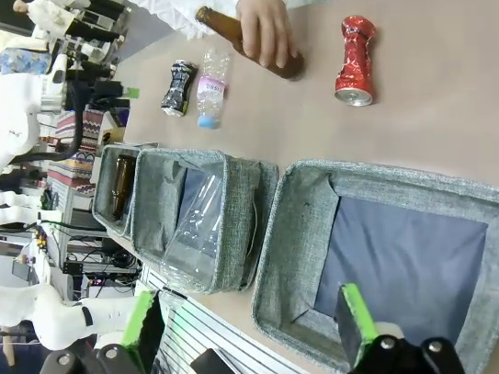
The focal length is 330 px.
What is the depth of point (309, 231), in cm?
44.9
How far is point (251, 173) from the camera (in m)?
0.506
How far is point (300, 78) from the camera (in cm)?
52.5
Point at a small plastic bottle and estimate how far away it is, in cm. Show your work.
Location: (215, 66)
Endpoints: (197, 86), (224, 90)
Size in the image = √((224 − 197)² + (90 − 86)²) = 27 px
Actual size ≈ 5.5 cm
Depth = focal length × actual size / size in the image = 330 × 5.5 / 27 = 67.2 cm
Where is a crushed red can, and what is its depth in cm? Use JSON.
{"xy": [354, 89], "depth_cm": 39.7}
